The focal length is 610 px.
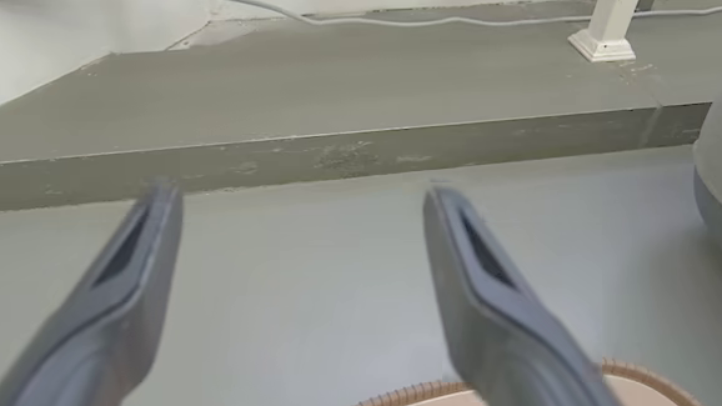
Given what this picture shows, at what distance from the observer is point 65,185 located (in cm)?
72.9

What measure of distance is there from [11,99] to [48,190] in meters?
0.165

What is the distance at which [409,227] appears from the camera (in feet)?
2.524

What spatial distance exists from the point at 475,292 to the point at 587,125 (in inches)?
33.11

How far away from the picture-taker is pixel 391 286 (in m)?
0.701

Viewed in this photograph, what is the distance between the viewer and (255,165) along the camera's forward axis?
0.780 metres

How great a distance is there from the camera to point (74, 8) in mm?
804

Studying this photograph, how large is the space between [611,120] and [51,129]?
2.472 feet

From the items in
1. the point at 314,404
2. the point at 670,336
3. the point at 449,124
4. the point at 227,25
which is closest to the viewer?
the point at 314,404

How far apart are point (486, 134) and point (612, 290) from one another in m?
0.249

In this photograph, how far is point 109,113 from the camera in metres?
0.780

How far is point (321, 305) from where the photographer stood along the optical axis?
0.674 meters

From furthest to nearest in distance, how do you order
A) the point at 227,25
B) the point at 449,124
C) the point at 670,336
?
the point at 227,25
the point at 449,124
the point at 670,336

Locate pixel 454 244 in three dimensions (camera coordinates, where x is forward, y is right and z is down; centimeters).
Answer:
(9.8, 1.4, 0.6)

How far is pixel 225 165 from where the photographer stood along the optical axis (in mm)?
768

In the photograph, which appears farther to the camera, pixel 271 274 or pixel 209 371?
pixel 271 274

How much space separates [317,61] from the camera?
90.7 centimetres

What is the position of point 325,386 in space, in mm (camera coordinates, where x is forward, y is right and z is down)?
(602, -36, 179)

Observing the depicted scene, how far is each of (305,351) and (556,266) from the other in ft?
1.035

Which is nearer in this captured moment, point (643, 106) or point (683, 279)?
point (683, 279)

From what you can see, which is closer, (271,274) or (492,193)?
(271,274)

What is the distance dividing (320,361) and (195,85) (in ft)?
1.440

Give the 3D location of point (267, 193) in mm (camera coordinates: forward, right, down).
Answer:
(798, -124, -14)
